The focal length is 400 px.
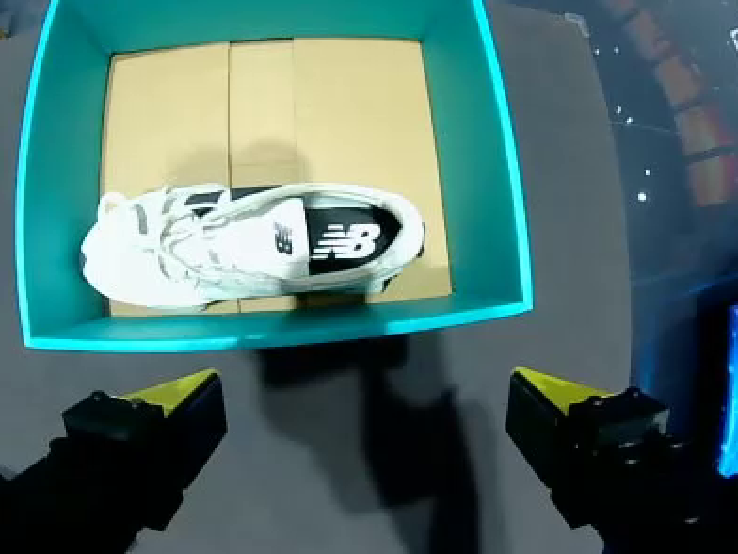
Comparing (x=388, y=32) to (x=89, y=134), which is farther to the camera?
(x=388, y=32)

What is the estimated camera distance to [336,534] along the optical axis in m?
0.39

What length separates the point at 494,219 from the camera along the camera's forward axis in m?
0.30

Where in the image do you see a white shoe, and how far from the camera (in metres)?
(255, 242), 0.270 metres

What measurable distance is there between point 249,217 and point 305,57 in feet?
0.69

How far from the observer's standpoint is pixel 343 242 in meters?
0.33

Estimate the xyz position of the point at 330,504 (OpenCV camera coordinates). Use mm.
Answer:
(-41, 251, 388)

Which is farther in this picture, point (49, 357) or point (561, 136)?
point (561, 136)

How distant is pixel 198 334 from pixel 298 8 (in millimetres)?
301

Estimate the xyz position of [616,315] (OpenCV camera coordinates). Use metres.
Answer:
(0.328, 0.059, 0.457)

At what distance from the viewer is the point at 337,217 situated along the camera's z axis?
333mm

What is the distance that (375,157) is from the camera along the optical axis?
1.269ft

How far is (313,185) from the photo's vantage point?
0.28 m

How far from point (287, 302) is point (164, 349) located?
0.15m

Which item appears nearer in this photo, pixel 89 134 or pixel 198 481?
pixel 89 134

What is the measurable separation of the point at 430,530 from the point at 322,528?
0.13 m

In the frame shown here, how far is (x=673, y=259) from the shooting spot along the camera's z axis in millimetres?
1292

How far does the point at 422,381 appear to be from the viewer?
404mm
